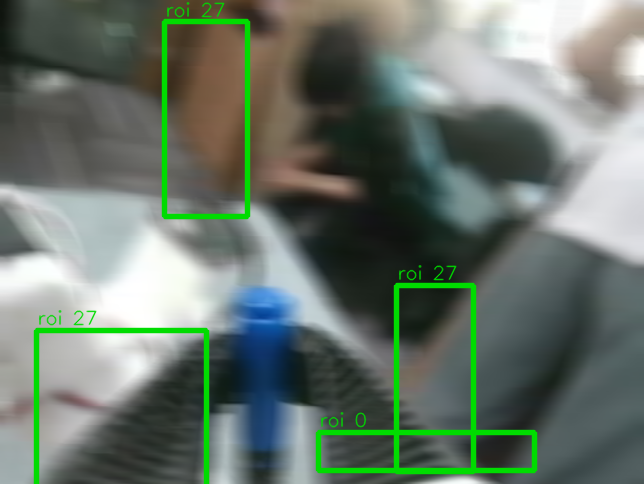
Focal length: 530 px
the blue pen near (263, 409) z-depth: 0.4 ft
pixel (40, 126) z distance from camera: 5.7 ft
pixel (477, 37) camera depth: 6.5 ft
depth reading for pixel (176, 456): 0.3 ft
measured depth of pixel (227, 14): 5.8 ft
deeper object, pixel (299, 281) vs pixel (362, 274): pixel (362, 274)
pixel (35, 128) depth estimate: 5.7 ft
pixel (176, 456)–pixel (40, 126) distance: 6.4 ft
